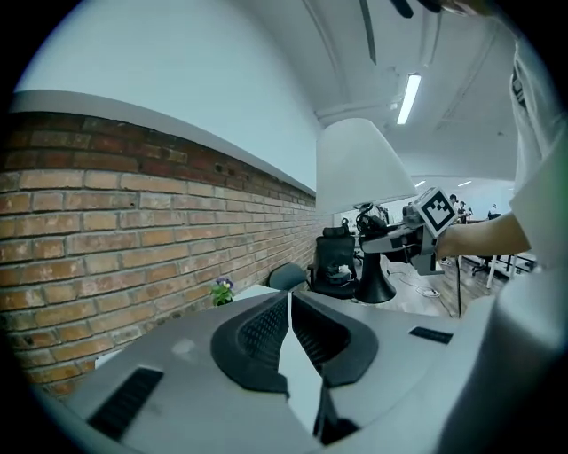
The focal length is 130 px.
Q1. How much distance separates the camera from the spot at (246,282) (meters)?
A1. 0.691 meters

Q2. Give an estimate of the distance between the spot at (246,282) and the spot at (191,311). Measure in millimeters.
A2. 321 millimeters

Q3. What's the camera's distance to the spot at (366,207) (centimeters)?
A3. 24.8 centimeters

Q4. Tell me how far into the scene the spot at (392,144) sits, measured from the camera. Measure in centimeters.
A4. 232.2 centimeters

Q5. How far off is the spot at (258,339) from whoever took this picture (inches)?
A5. 2.6 inches

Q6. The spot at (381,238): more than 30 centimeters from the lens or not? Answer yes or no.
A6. No

